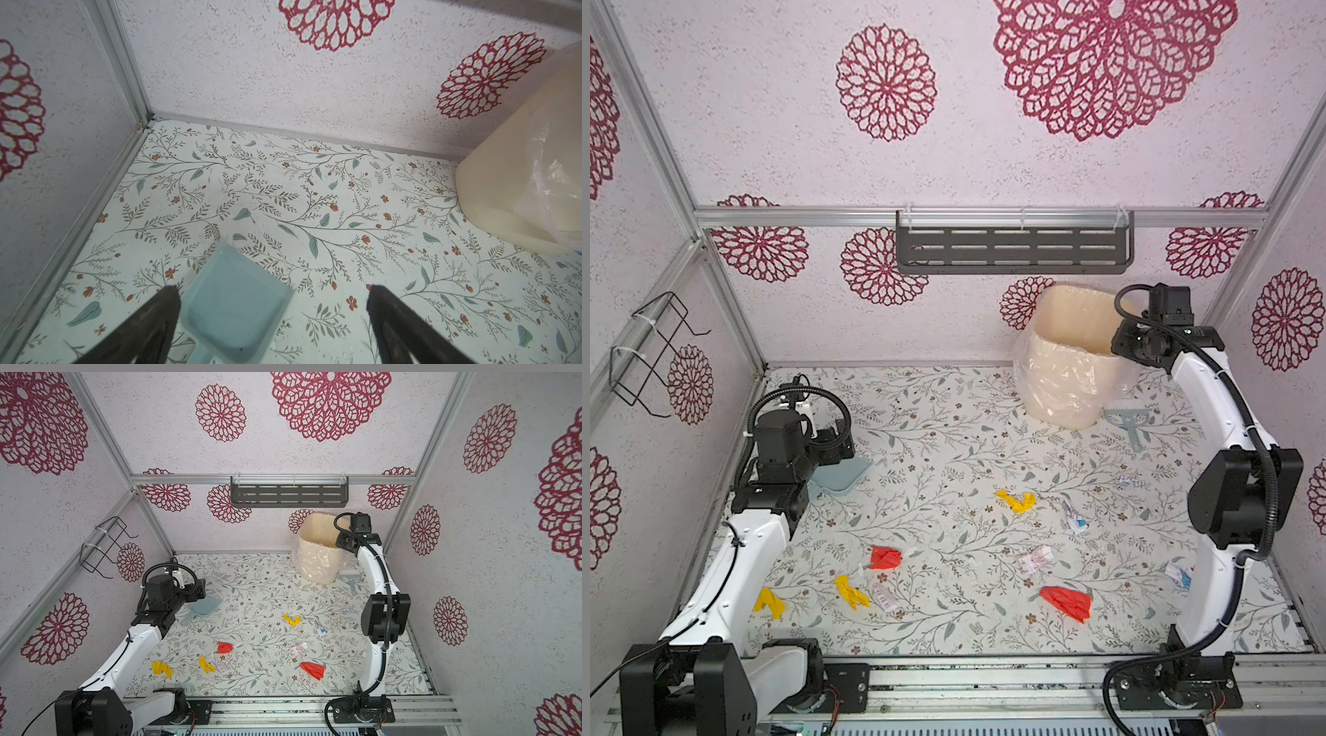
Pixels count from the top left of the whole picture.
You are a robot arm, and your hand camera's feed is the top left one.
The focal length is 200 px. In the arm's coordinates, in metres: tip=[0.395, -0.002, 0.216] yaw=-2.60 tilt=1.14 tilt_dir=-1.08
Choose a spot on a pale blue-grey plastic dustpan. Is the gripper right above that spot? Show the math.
Pale blue-grey plastic dustpan: pixel (234, 305)
Spot straight below the gripper: (251, 334)
Gap right in the picture ≈ -0.024 m
Gap up in the picture ≈ 0.028 m
Picture right, in the arm's axes = (cos(yaw), sin(yaw)) = (cos(-2.60), sin(-2.60)) = (-0.857, -0.516)
Picture up, in the arm's axes = (-sin(yaw), cos(yaw)) = (0.516, -0.857)
Move = gap right * picture right + gap up * picture up = -0.024 * (-0.857, -0.516) + 0.028 * (0.516, -0.857) = (0.035, -0.012) m
Target = tip + move = (0.395, -0.002) + (0.035, -0.012) = (0.430, -0.014) m
Length of the move = sqrt(0.035^2 + (-0.012)^2) = 0.037 m
Lined up (within 0.02 m)? 0.037 >= 0.02, so no
